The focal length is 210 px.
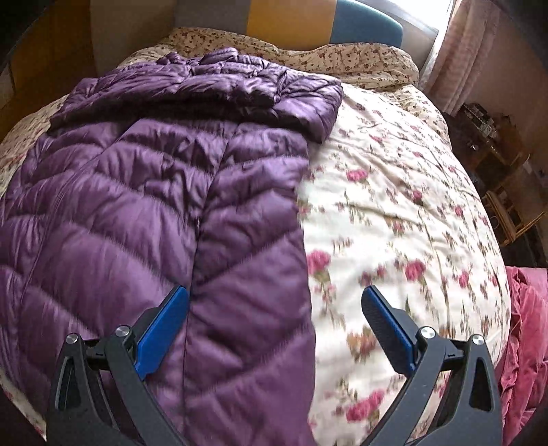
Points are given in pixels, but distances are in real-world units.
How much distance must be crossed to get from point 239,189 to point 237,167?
0.078 ft

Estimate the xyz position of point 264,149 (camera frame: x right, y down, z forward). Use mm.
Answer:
(-7, -63, 156)

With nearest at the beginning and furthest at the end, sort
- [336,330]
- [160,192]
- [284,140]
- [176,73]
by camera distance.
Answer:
[336,330] < [160,192] < [284,140] < [176,73]

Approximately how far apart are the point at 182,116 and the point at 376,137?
236 mm

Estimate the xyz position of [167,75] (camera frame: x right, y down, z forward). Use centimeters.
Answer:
(-14.2, -20.6, 19.7)

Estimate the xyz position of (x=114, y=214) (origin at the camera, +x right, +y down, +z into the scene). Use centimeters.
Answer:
(-10.0, -1.0, 10.4)

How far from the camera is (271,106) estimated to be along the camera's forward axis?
0.615 ft

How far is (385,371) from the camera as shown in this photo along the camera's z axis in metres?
0.10

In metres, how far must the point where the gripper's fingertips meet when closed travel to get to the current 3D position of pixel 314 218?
0.06

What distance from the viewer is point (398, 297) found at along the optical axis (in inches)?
4.75

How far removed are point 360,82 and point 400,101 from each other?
0.644 feet

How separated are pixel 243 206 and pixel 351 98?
0.32m

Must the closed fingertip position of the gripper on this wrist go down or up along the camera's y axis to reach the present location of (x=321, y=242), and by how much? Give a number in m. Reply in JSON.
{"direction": "up", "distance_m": 0.029}

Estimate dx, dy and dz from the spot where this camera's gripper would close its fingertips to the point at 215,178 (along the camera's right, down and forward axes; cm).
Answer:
(-4.3, -7.4, 1.5)

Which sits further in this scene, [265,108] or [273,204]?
[265,108]

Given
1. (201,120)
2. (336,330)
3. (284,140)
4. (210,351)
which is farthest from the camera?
(201,120)

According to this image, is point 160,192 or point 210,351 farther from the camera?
point 160,192

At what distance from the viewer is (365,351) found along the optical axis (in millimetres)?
106

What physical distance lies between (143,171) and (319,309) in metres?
0.16

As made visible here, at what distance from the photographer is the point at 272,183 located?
134 mm

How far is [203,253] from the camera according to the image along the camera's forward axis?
0.372ft

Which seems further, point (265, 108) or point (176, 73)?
point (176, 73)

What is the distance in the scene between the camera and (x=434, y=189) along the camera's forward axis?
204 mm

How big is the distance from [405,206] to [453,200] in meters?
0.12

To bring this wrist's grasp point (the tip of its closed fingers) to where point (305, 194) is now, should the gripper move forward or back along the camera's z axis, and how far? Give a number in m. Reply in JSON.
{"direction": "forward", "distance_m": 0.028}

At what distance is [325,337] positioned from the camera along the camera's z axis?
10.9 cm

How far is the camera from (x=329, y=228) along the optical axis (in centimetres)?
14.2
